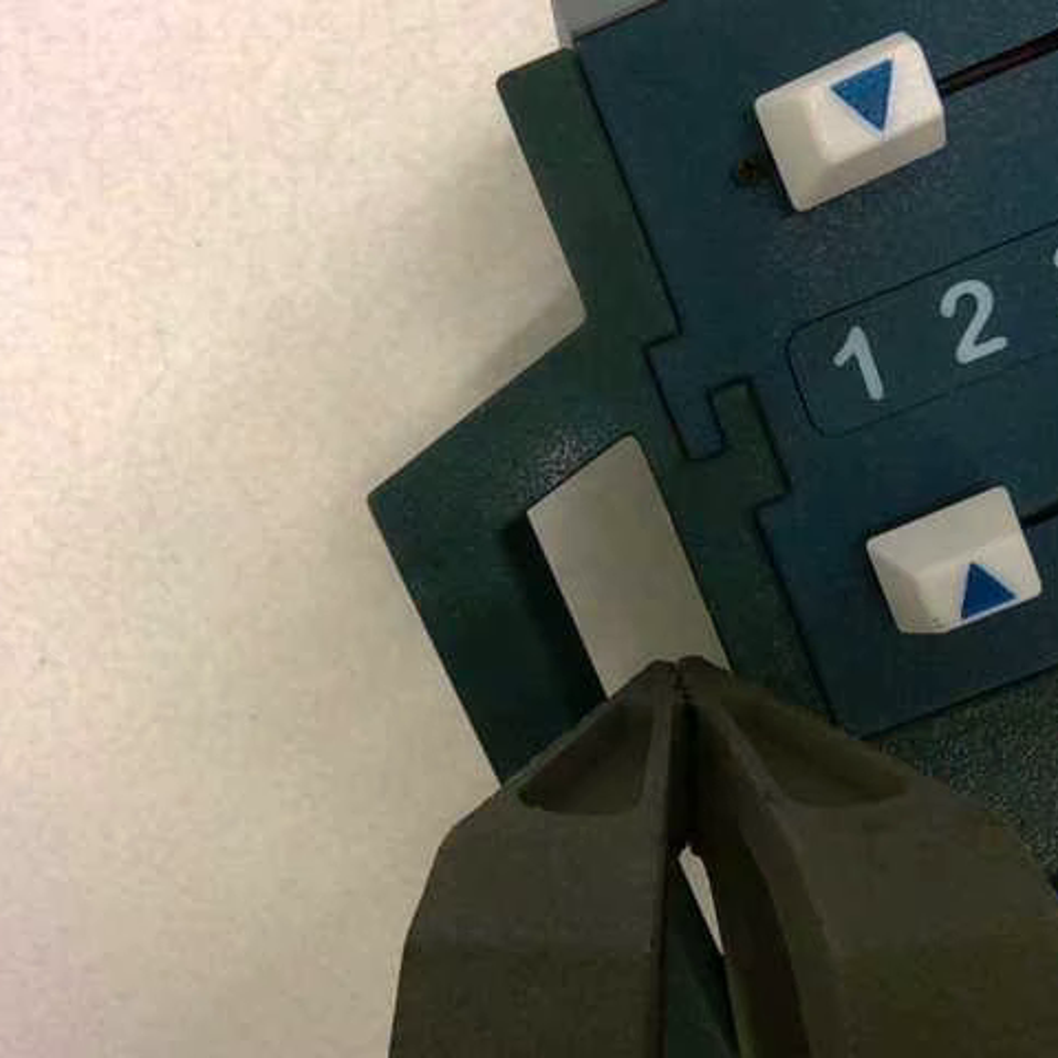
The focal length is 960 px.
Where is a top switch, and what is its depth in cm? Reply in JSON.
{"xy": [851, 122], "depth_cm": 10.2}
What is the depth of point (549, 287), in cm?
19.3
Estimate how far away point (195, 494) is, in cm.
20.2
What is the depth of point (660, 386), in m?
0.117
